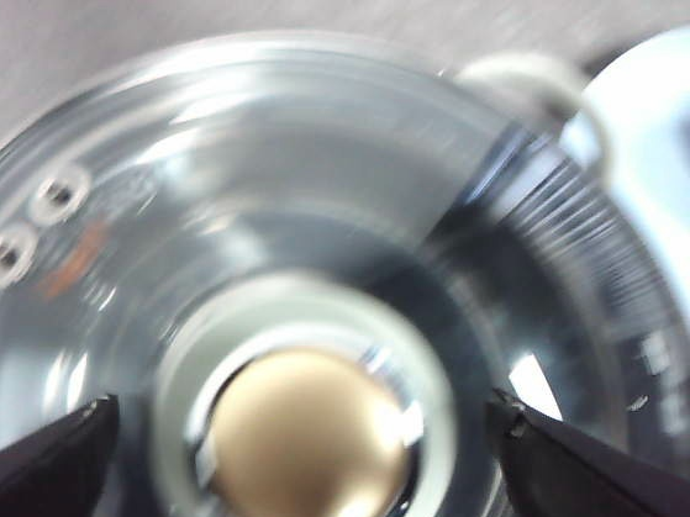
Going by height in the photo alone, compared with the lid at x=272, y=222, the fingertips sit lower.
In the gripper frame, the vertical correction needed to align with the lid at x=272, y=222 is 27 millimetres up.
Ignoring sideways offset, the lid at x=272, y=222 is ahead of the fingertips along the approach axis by 81 millimetres.
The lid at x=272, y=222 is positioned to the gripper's left.
